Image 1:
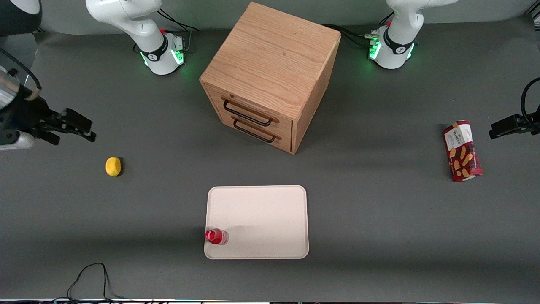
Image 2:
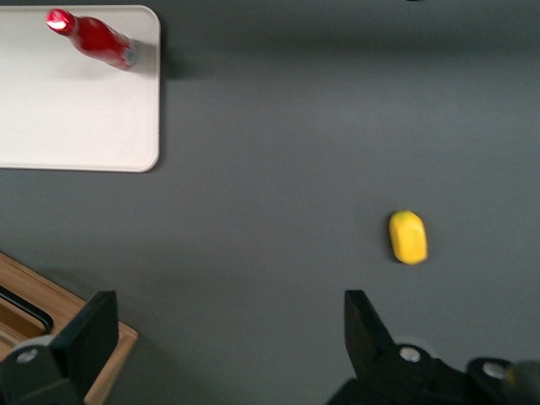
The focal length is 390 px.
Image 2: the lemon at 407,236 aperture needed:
2.1 in.
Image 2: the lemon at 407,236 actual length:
3.3 in.
